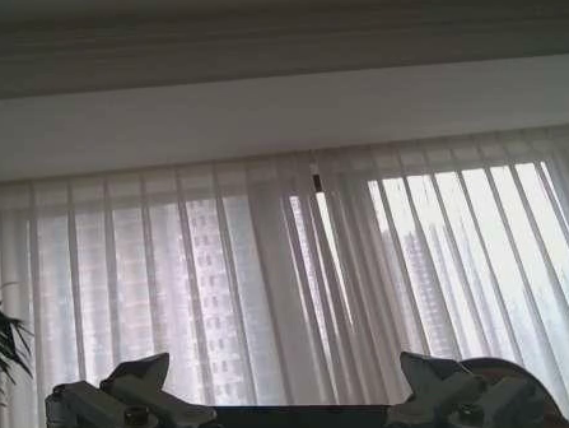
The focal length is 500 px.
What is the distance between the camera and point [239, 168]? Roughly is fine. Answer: about 279 centimeters
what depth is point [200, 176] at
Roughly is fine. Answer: about 273 centimeters
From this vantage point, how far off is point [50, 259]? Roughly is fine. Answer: about 244 centimeters
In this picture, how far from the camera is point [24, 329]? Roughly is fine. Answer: about 234 centimeters
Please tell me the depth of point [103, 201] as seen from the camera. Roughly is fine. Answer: about 259 centimeters
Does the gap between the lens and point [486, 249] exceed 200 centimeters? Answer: yes
